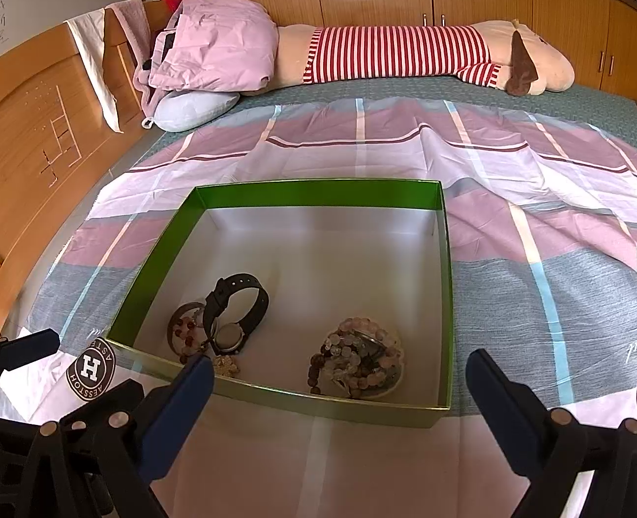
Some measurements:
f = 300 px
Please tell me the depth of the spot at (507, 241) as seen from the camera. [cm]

The camera is 27.9cm from the spot at (507, 241).

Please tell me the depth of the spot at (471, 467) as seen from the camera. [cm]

The camera is 16.1cm from the spot at (471, 467).

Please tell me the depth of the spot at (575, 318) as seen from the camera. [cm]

The camera is 21.0cm from the spot at (575, 318).

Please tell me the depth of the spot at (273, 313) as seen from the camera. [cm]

The camera is 28.6cm from the spot at (273, 313).

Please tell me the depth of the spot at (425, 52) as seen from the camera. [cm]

The camera is 65.6cm from the spot at (425, 52).

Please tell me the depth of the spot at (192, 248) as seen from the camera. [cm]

The camera is 33.5cm from the spot at (192, 248).

